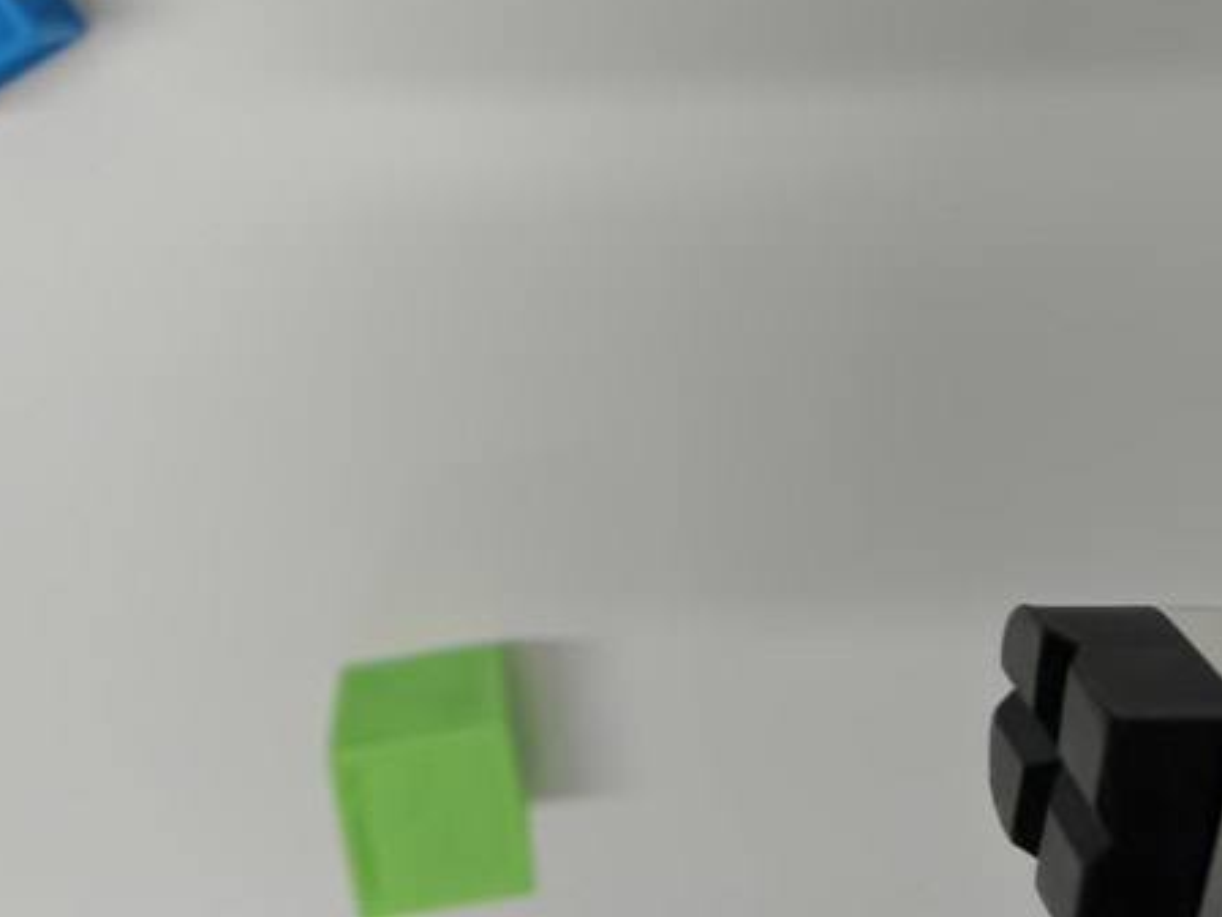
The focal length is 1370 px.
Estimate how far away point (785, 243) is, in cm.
42.2
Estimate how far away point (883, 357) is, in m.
0.429
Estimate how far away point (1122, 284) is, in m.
0.425
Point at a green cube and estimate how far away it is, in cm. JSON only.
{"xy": [425, 763], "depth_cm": 39.9}
